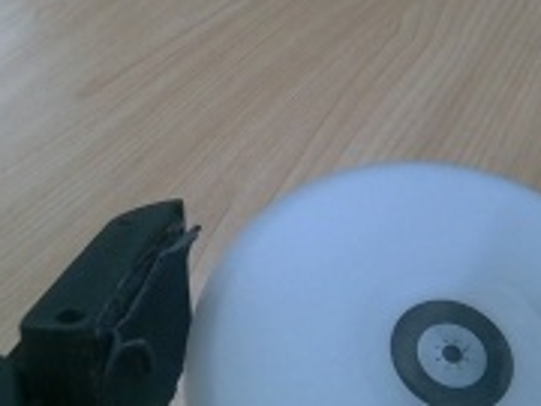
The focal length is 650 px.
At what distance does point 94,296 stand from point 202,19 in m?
0.29

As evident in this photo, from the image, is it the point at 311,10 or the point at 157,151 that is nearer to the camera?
the point at 157,151

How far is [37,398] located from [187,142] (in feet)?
0.74

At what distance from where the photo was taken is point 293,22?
35.2 cm

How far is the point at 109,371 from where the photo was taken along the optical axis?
70 mm

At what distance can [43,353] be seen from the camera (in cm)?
6.8

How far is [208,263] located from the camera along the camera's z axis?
0.25 m

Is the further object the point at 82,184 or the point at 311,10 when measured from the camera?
the point at 311,10

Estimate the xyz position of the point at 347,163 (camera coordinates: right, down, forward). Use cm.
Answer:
(3.4, -1.7, 28.8)

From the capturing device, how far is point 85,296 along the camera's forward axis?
0.07 meters

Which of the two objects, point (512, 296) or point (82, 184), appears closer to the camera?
point (512, 296)

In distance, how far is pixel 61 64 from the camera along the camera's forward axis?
31.8cm

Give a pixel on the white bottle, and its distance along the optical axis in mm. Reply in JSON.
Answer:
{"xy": [437, 356], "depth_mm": 84}

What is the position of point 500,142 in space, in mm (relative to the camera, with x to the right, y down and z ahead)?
(109, -29, 302)

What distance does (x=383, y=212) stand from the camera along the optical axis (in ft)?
0.33

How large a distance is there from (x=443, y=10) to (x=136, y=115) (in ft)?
0.61

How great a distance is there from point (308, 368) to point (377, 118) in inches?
9.33

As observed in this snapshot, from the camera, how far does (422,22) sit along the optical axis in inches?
14.16
